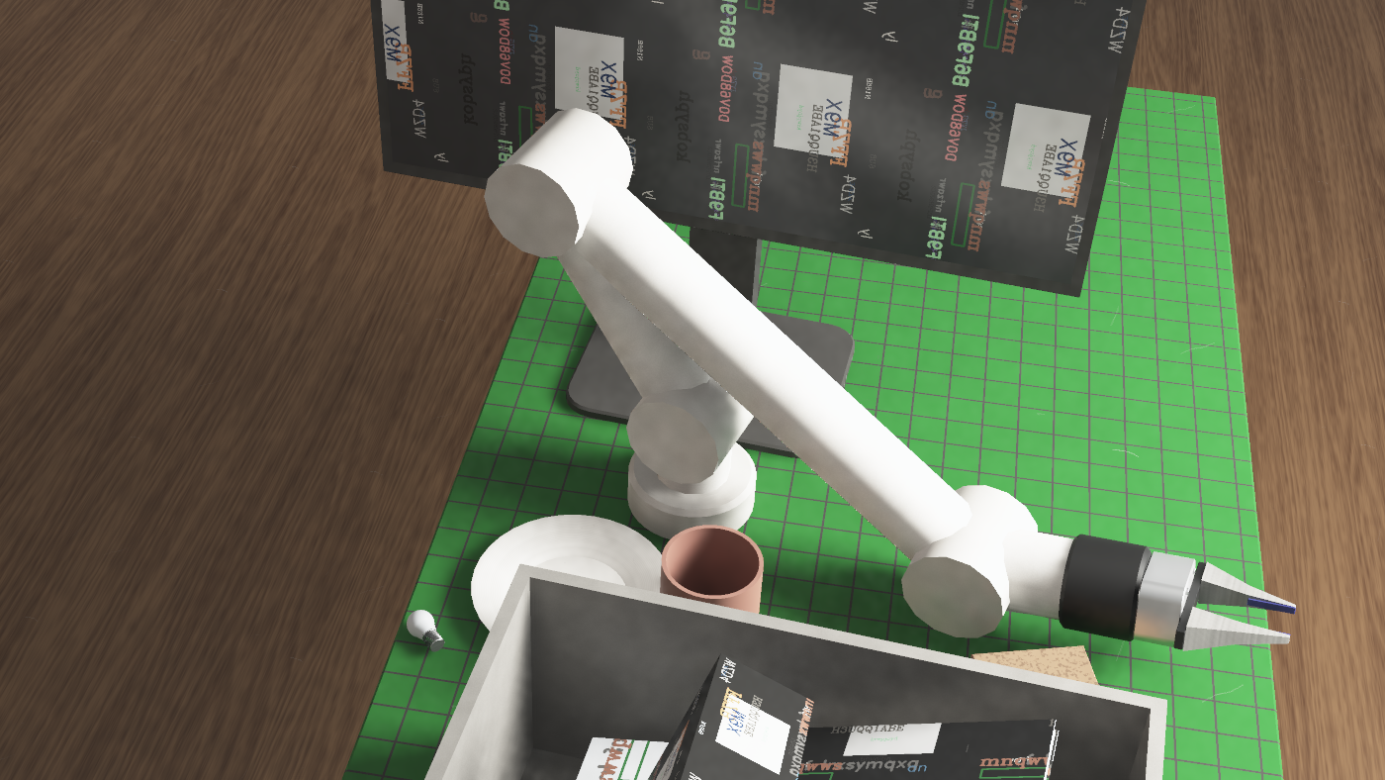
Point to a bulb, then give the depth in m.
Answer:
(424,630), 1.325 m

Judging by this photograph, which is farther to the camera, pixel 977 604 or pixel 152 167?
pixel 152 167

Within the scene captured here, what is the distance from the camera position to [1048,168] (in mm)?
1366

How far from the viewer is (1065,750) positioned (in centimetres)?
113.9

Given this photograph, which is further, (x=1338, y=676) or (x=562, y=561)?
(x=1338, y=676)

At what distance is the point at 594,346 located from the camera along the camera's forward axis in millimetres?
1581

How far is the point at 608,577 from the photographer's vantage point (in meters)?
1.39

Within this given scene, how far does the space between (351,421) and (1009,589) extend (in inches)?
63.54

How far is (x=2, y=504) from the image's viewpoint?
2.58 metres

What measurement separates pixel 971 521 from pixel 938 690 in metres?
0.21

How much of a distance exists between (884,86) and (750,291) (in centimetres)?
23.3

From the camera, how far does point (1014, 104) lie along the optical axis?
1.34m

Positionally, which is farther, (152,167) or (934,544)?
(152,167)

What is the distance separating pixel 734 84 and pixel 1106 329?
456mm

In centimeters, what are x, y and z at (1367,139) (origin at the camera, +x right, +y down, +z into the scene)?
(124.6, -46.3, 345.0)

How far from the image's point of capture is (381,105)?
4.853 ft

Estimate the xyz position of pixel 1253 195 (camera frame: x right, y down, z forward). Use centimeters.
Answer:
(98.9, -34.2, 329.3)

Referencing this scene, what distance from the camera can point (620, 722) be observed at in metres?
1.23
